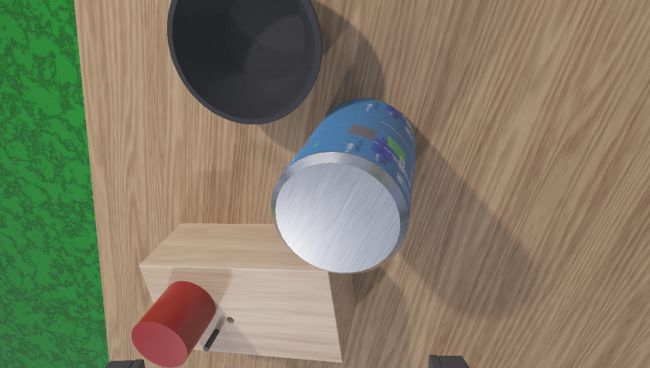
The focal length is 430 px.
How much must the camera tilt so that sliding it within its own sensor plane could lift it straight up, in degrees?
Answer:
61°.
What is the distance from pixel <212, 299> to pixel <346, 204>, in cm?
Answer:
17.3 cm.
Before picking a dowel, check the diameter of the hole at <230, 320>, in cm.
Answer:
0.7 cm.
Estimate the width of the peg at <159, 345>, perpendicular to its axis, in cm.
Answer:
4.4 cm.
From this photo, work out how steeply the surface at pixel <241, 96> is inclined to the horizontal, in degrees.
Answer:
64°.
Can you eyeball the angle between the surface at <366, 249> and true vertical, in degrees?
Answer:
90°.
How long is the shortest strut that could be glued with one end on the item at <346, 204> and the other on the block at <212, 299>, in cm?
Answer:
3.5 cm.
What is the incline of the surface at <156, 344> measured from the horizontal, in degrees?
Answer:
0°.
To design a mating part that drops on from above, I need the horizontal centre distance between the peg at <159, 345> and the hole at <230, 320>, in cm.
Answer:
3.5 cm.
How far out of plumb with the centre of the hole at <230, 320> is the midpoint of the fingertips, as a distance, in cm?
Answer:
18.2 cm.
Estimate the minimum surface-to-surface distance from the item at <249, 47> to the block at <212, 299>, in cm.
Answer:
10.2 cm.
